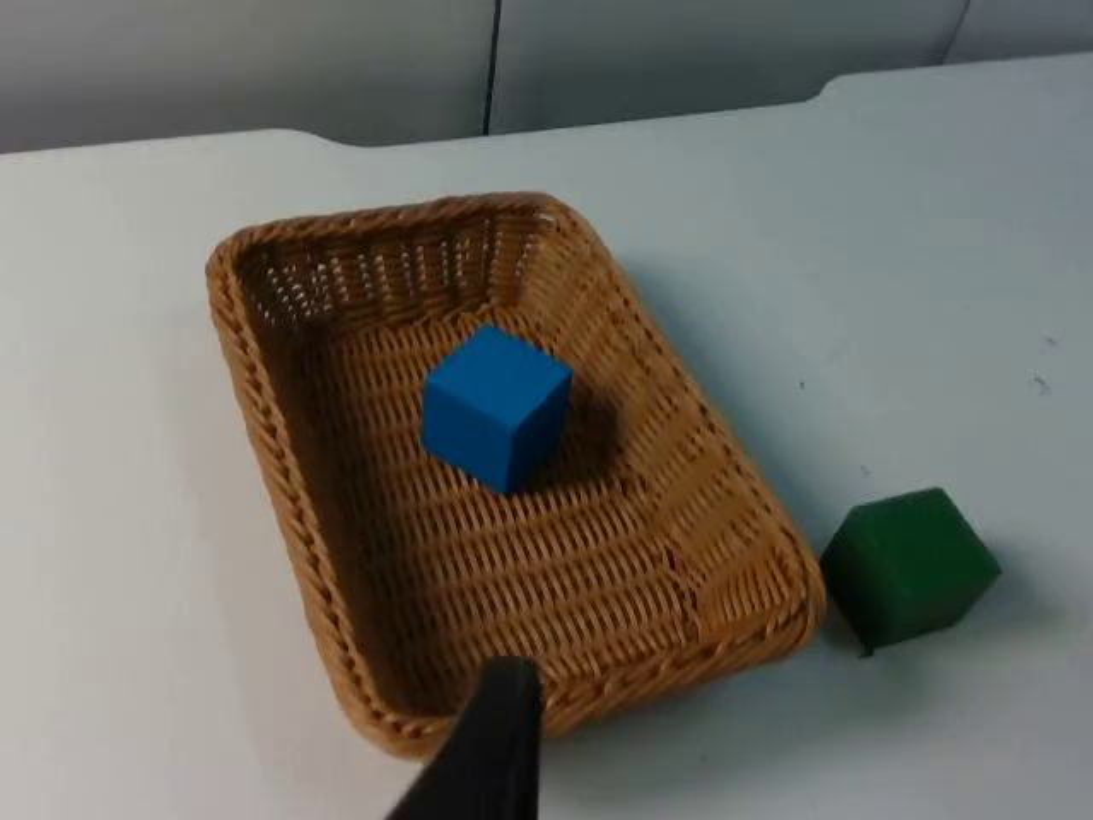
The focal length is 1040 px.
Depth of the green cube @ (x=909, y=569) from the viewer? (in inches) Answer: It's about 18.0 inches away.
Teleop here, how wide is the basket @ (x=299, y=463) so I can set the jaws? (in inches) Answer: It's about 7.9 inches across.
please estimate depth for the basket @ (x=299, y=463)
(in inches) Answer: I'd say 17.5 inches.
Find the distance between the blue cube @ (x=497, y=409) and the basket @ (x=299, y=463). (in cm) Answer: Somewhere around 9.0 centimeters.
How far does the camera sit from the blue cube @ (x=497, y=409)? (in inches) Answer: About 18.6 inches.
